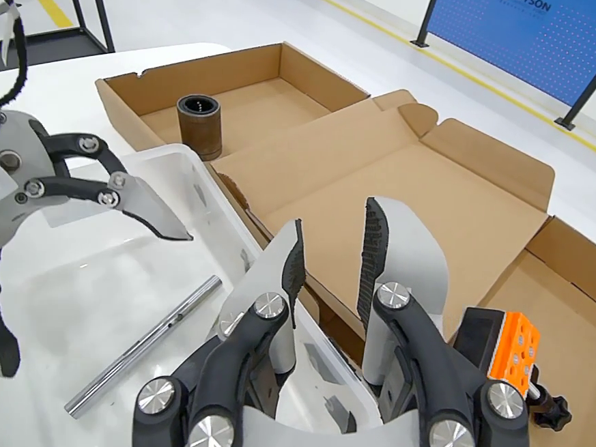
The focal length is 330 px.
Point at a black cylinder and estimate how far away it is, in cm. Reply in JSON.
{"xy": [198, 110], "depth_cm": 43.0}
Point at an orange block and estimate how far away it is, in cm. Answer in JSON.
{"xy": [514, 358], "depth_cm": 24.2}
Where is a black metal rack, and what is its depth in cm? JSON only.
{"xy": [71, 40], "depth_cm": 132.0}
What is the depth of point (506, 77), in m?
2.419
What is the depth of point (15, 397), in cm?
24.3
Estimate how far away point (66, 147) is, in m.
0.174
